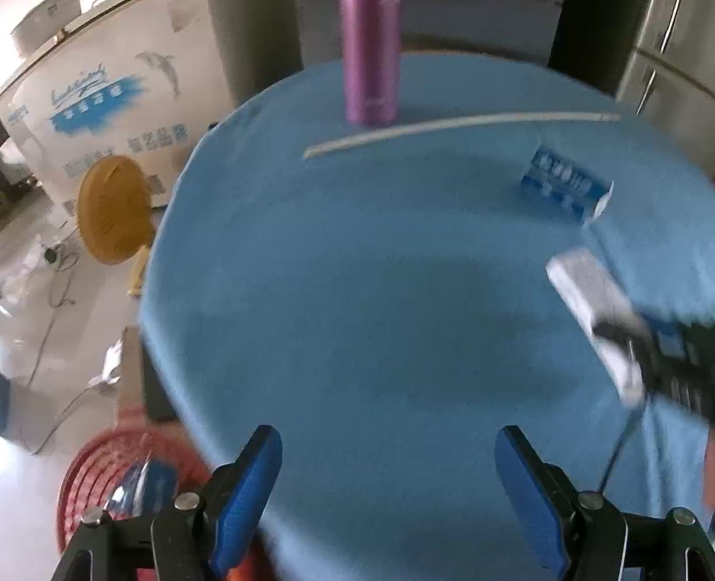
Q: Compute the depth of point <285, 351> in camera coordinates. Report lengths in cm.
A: Looks like 24.1cm.
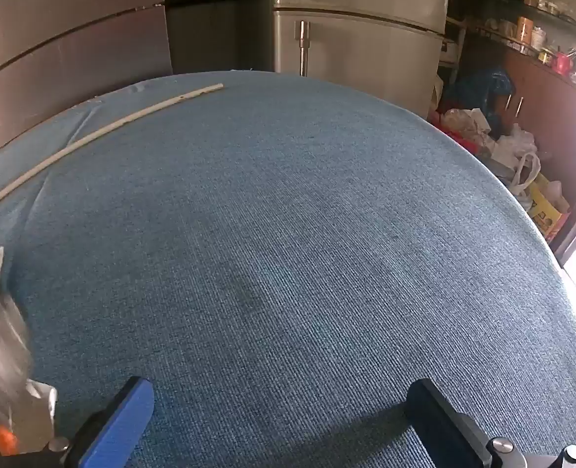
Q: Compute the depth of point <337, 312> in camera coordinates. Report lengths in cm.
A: Looks like 15.0cm.
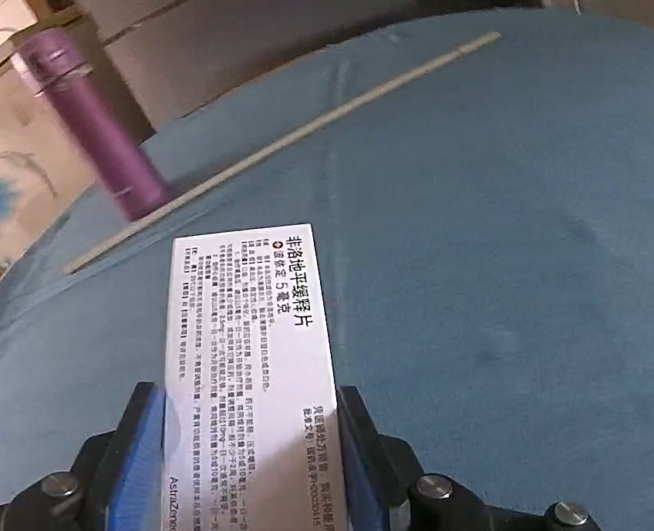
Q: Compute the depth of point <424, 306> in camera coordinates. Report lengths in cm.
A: Looks like 27.2cm.
